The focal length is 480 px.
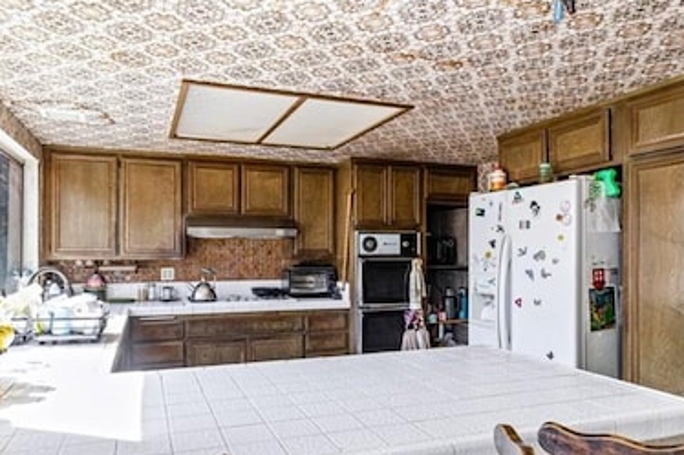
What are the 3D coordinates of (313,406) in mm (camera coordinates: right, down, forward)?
(-76, 464, 1222)

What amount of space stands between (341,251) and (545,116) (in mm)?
2167

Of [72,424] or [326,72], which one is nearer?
[72,424]

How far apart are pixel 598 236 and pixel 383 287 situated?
1929 mm

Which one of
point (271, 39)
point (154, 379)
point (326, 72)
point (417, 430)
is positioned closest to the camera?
point (417, 430)

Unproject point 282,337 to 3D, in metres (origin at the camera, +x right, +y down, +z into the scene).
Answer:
(-0.51, 0.93, 3.98)

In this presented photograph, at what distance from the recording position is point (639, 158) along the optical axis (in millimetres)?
2627

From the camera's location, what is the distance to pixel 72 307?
7.68 feet

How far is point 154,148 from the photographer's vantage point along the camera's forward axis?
12.7 feet

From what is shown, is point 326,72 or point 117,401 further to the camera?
point 326,72

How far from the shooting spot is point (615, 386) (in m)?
1.46

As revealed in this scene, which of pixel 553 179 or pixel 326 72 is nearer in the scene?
pixel 326 72

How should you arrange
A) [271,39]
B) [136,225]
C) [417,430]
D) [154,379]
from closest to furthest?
1. [417,430]
2. [154,379]
3. [271,39]
4. [136,225]

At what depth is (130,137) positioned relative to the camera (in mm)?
3490

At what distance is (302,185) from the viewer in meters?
4.49

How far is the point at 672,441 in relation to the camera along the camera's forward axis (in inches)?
55.5

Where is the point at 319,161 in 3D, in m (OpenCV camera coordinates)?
(-0.23, -0.61, 4.49)

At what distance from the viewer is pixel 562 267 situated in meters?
2.67

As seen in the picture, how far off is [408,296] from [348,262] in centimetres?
63

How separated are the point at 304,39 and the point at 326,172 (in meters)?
2.71

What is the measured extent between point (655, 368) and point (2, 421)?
109 inches

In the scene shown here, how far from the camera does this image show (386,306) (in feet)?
13.9

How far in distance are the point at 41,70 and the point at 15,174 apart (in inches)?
64.2
